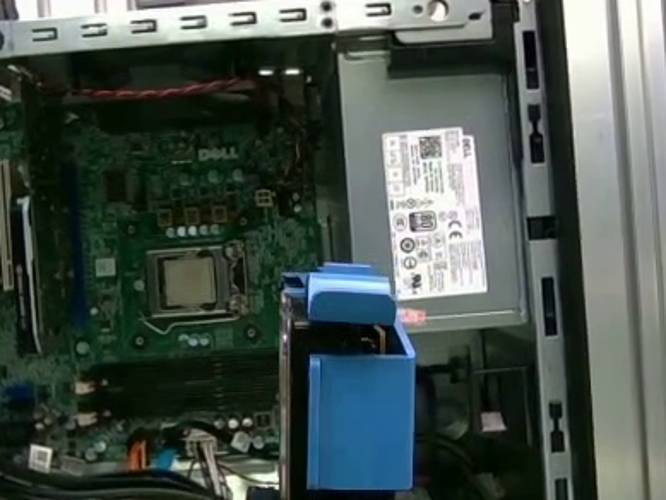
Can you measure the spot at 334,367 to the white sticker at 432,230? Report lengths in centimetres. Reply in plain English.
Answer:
Approximately 20.2 cm.
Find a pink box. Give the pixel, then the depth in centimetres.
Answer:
I don't see any pink box in this image.
